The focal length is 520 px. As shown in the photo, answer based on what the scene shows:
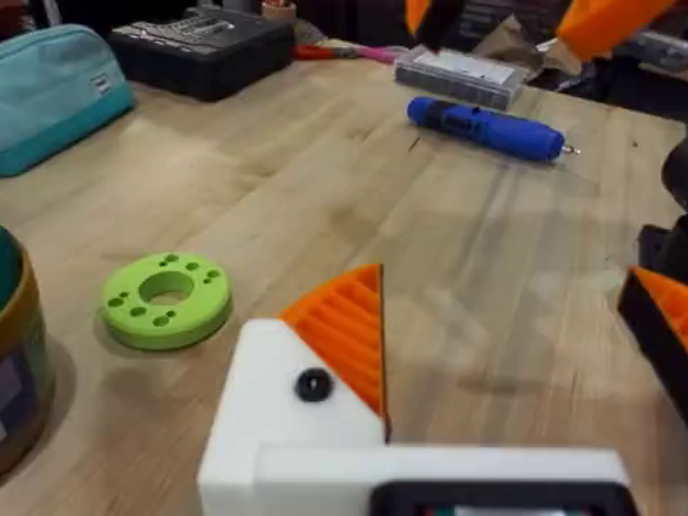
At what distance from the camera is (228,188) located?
0.541 m

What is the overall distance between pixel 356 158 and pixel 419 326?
0.910 feet

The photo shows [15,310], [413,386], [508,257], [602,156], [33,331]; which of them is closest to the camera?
[15,310]

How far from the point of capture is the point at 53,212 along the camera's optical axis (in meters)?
0.485

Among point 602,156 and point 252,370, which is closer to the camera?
point 252,370

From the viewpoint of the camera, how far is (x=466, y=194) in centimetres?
56.6

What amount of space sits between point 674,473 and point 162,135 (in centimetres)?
58.8

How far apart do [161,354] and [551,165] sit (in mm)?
507

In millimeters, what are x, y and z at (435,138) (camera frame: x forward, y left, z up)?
(676, -119, 156)

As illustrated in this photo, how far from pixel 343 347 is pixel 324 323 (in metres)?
0.013

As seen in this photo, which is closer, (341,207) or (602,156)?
(341,207)

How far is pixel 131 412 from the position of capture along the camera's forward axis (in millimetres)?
326

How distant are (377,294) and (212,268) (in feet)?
0.851

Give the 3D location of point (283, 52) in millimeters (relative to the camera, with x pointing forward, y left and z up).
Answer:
(824, 93, 319)

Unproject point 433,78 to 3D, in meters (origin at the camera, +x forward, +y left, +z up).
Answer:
(0.800, -0.139, 0.277)

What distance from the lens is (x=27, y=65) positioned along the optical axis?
21.32 inches

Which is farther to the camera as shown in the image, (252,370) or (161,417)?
(161,417)

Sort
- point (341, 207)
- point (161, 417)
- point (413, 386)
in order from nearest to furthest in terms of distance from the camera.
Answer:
point (161, 417)
point (413, 386)
point (341, 207)

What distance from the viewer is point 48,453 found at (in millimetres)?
302

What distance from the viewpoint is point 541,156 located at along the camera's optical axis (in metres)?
0.628

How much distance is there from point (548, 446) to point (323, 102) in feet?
1.846

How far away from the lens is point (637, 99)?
150.3 centimetres

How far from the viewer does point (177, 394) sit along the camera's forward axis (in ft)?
1.109
